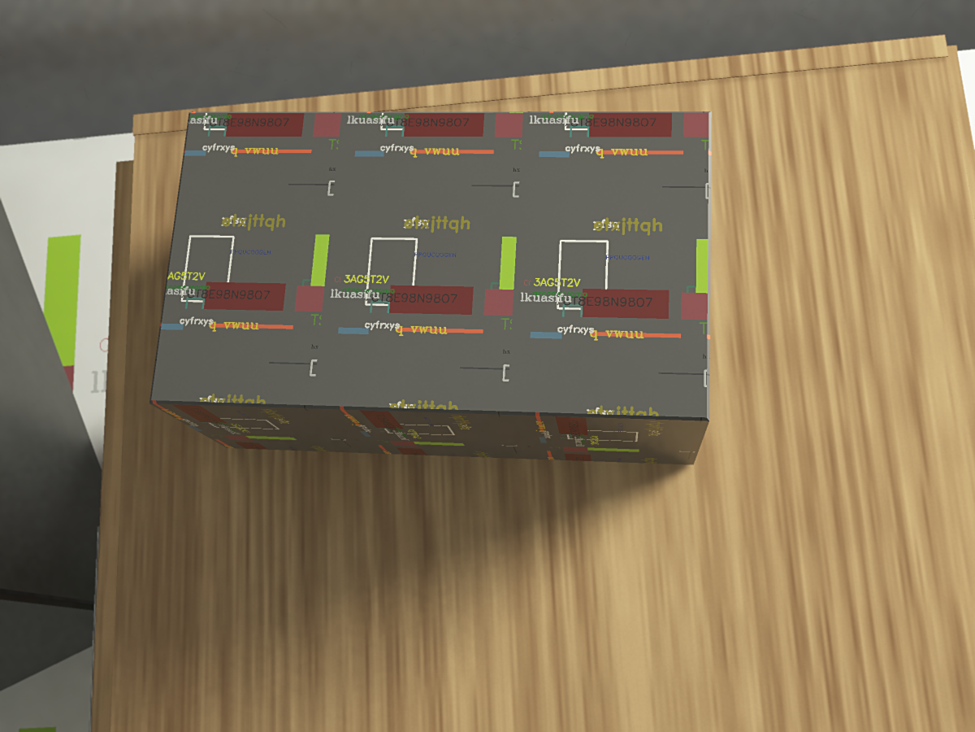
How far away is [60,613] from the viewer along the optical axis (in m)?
0.617

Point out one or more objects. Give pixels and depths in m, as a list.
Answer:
- box (443, 284): 0.320 m

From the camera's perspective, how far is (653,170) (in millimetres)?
322

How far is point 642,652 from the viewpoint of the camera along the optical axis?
35.4 cm

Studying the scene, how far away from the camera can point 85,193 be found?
2.646 feet

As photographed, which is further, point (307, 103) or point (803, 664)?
point (307, 103)

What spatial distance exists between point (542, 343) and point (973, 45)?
755 millimetres

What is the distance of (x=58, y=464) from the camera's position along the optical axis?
68.5 centimetres

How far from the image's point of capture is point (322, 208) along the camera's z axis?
330 mm

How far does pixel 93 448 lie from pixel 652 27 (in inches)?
20.14

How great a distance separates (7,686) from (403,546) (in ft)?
1.531

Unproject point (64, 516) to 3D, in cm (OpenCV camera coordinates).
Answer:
(-24.5, 8.7, 65.6)

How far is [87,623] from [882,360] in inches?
19.34

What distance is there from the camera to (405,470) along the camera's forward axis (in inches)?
14.85

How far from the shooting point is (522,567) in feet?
1.196

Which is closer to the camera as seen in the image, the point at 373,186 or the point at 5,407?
the point at 373,186

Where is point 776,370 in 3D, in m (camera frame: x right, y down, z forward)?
(0.095, 0.001, 0.372)
